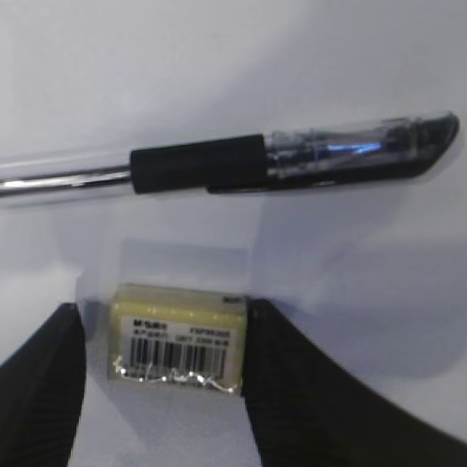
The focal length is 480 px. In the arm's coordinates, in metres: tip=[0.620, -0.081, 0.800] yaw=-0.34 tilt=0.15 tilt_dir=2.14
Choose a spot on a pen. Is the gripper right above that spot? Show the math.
Pen: at (193, 167)
Where the gripper would land: (160, 315)
Error right in the image ~ 0.007 m
Error up in the image ~ 0.040 m
Image right, in the arm's axes = (cos(yaw), sin(yaw)) = (cos(-0.34), sin(-0.34)) = (0.943, -0.333)
Image up, in the arm's axes = (-sin(yaw), cos(yaw)) = (0.333, 0.943)
Move = error right * image right + error up * image up = 0.007 * (0.943, -0.333) + 0.040 * (0.333, 0.943) = (0.020, 0.035) m
Target = tip + move = (0.620, -0.081) + (0.020, 0.035) = (0.640, -0.046) m
Length of the move = sqrt(0.020**2 + 0.035**2) = 0.040 m
Lined up (within 0.02 m)? 0.040 >= 0.02, so no
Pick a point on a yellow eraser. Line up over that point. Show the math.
Yellow eraser: at (178, 340)
Where the gripper would land: (160, 315)
Error right in the image ~ 0.006 m
Error up in the image ~ 0.002 m
Image right, in the arm's axes = (cos(yaw), sin(yaw)) = (cos(-0.34), sin(-0.34)) = (0.943, -0.333)
Image up, in the arm's axes = (-sin(yaw), cos(yaw)) = (0.333, 0.943)
Move = error right * image right + error up * image up = 0.006 * (0.943, -0.333) + 0.002 * (0.333, 0.943) = (0.006, 0.000) m
Target = tip + move = (0.620, -0.081) + (0.006, 0.000) = (0.626, -0.081) m
Length of the move = sqrt(0.006**2 + 0.000**2) = 0.006 m
Lined up before the move (within 0.02 m)? 0.006 < 0.02, so yes
